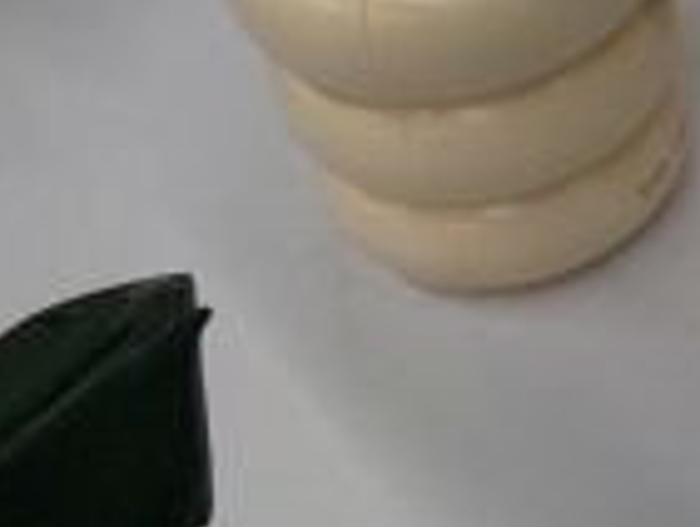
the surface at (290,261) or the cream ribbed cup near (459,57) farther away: surface at (290,261)
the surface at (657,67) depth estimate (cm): 24.2
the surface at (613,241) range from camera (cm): 26.7
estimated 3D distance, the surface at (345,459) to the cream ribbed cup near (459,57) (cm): 10.2
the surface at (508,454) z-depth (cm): 25.1
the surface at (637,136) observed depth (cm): 25.3
